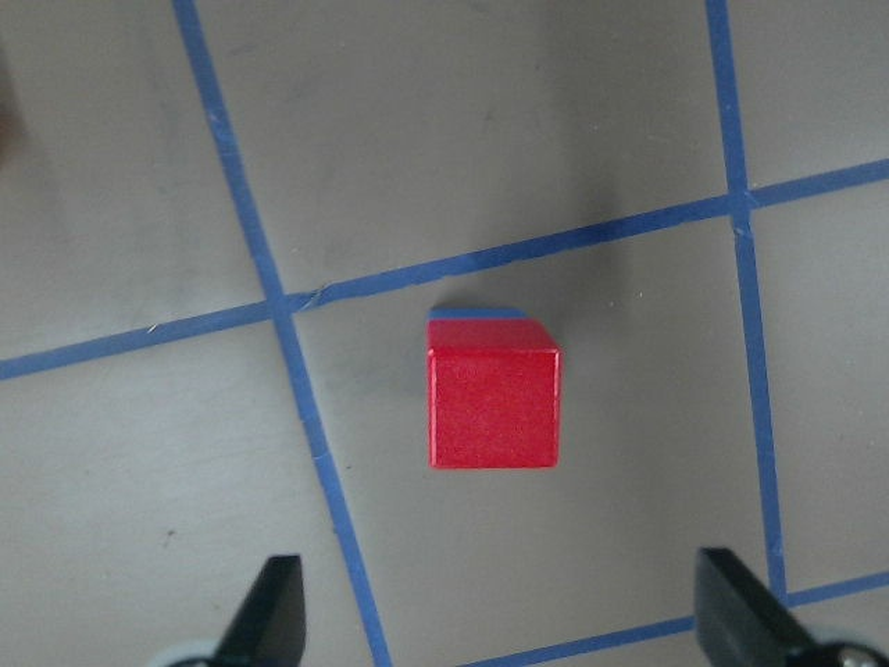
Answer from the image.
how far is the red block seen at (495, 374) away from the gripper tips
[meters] 0.091 metres
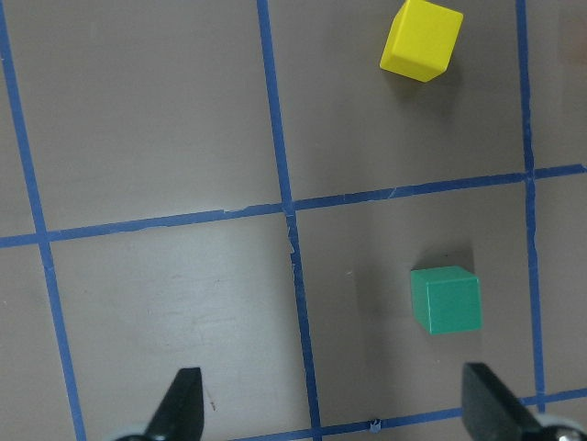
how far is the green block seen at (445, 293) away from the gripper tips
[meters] 0.258 metres
